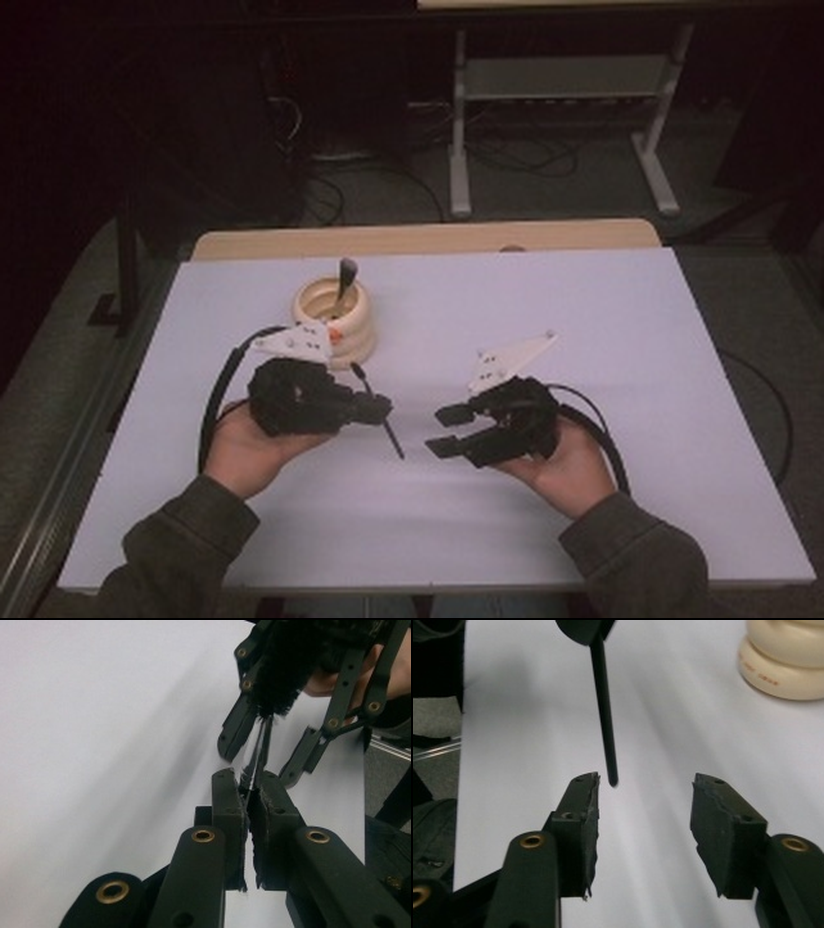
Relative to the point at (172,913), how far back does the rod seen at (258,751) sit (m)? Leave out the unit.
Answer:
0.042
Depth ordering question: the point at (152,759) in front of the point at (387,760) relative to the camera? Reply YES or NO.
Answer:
YES
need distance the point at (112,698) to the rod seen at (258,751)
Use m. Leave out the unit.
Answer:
0.269
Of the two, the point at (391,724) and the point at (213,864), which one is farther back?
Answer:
point at (391,724)
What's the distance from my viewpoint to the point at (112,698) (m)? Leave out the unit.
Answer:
0.320
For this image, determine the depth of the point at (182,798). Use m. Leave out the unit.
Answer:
0.257
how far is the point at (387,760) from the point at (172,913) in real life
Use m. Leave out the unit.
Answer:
1.428
